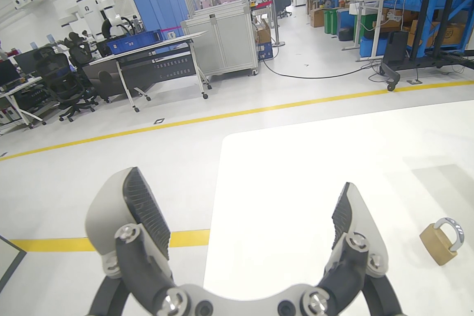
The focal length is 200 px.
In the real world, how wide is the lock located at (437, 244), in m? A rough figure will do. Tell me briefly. The physical width of the lock located at (437, 244) comes out to 0.05 m.
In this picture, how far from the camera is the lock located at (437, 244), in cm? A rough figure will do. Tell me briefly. The lock located at (437, 244) appears at a camera distance of 24 cm.
